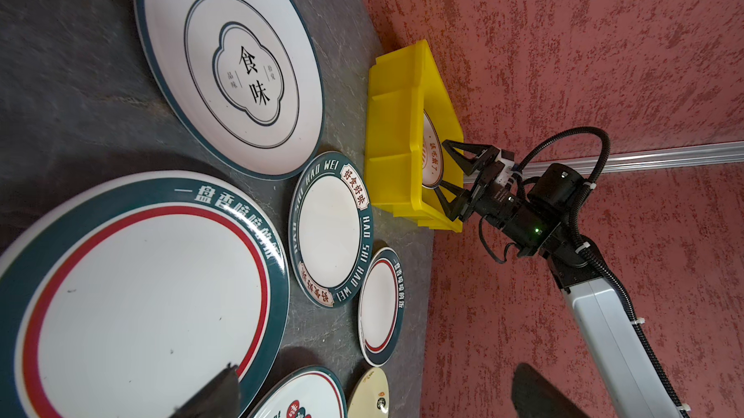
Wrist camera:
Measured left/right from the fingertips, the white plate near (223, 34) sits 0.120 meters to the left.
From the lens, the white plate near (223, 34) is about 0.225 meters away.
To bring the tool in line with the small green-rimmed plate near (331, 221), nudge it left.
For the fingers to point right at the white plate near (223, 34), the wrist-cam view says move up.
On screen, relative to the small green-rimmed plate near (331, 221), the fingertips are lower.
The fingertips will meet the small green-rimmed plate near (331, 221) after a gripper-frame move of 0.054 meters to the left, 0.072 meters down and 0.261 meters forward.
